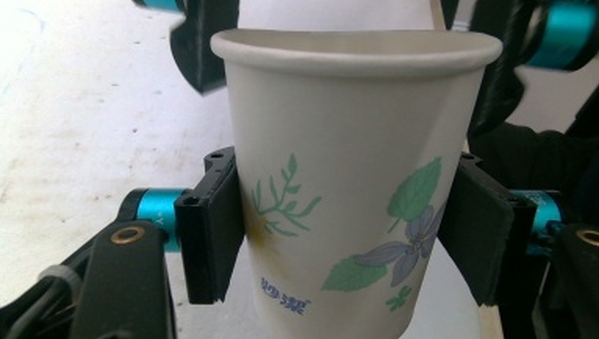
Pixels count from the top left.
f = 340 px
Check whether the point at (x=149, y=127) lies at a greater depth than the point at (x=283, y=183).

yes

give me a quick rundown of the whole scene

A white paper cup with a printed leaf and flower pattern sits between two black gripper jaws. The gripper has bright blue metallic parts on both sides. Behind it is a pale, slightly marked surface, with a darker area on the right.

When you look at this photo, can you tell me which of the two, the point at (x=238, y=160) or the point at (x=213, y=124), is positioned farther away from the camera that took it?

point at (x=213, y=124)

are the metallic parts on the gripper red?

No, they're blue.

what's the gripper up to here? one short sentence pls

It seems to be gripping a paper cup, probably to pick it up or move it.

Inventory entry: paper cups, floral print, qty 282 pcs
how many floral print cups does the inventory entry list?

The entry lists 282 pcs.

